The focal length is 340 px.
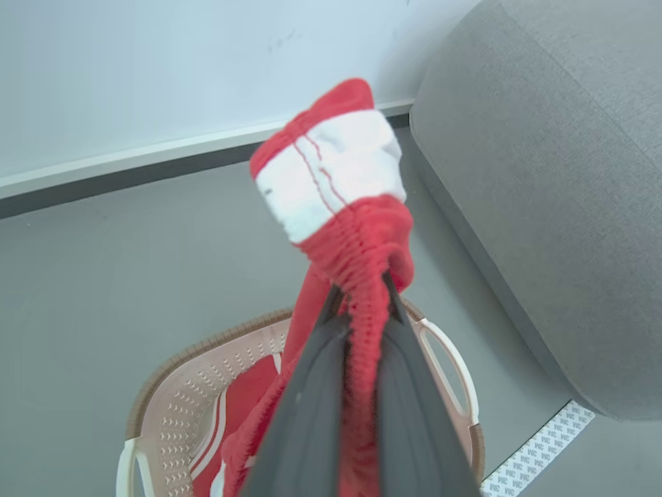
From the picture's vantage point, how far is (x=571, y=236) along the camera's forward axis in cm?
34.8

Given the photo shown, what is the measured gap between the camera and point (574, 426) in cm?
46.5

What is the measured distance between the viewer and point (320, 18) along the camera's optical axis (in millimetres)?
452

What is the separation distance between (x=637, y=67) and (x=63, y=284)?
2.376 ft

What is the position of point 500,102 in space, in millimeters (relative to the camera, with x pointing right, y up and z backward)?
(202, 174, -389)

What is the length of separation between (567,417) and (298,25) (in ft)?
2.247

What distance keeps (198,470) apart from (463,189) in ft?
1.561

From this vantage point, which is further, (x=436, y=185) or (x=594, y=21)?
(x=436, y=185)

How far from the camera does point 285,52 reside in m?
0.471

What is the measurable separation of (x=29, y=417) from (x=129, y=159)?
33.7cm

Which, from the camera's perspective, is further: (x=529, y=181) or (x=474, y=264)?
(x=474, y=264)

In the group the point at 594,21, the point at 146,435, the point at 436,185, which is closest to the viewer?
the point at 146,435

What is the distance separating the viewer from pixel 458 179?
0.470 metres

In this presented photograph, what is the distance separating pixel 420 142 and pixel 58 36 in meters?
0.449

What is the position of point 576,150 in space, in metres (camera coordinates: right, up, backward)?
(0.257, 0.104, -0.332)

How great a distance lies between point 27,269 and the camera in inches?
17.67

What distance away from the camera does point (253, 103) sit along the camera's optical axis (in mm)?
516

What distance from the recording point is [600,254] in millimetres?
327

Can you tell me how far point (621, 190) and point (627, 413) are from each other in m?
0.267

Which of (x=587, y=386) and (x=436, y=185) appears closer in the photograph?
(x=587, y=386)

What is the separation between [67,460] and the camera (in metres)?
0.359

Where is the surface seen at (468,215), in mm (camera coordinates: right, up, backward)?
(198, 48, -473)

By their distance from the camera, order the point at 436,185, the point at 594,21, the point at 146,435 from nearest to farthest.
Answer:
1. the point at 146,435
2. the point at 594,21
3. the point at 436,185
